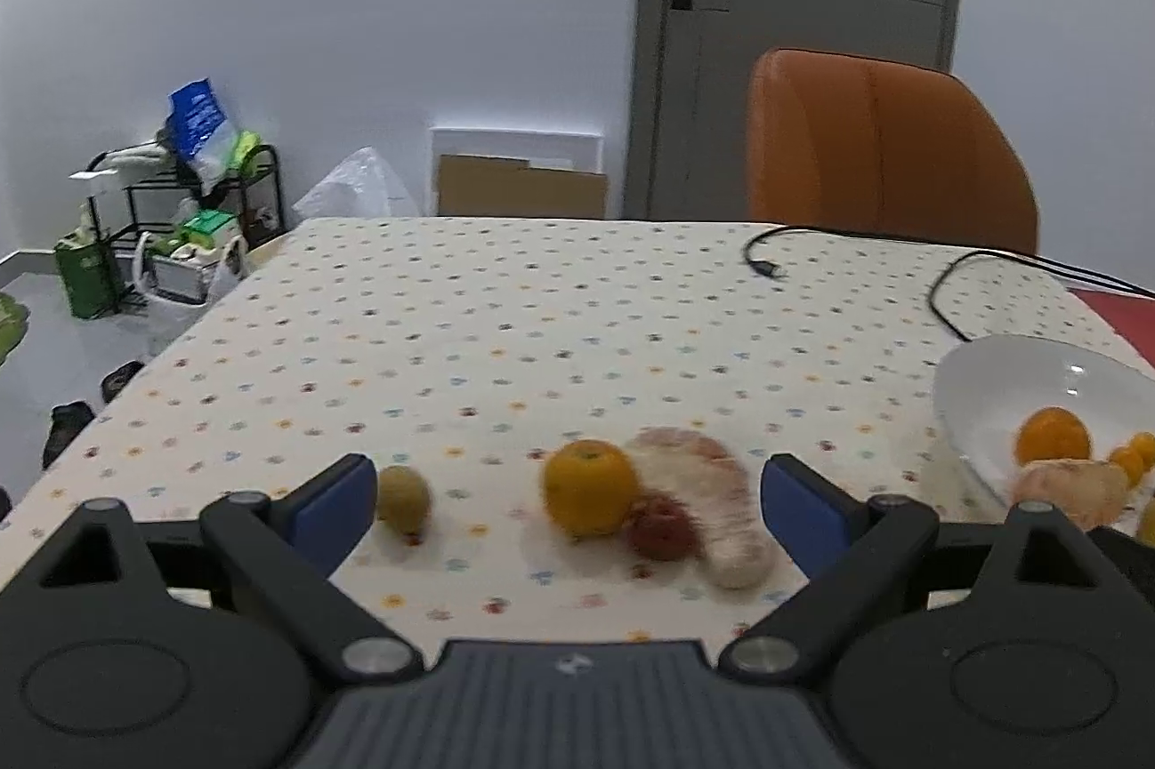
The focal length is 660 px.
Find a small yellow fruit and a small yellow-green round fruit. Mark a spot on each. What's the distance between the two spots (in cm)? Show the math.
Small yellow fruit: pixel (591, 484), depth: about 24.2 cm
Small yellow-green round fruit: pixel (403, 496), depth: about 23.9 cm
Gap in the image plane: about 7.2 cm
Depth gap = 24.2 - 23.9 = 0.3 cm
Total distance = sqrt(gap in the image plane^2 + depth gap^2) = sqrt(7.2^2 + 0.3^2) = 7.2 cm
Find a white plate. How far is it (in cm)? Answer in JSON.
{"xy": [997, 380], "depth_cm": 31.3}
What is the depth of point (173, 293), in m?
1.501
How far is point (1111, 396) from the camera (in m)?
0.297
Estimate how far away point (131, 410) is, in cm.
29.5
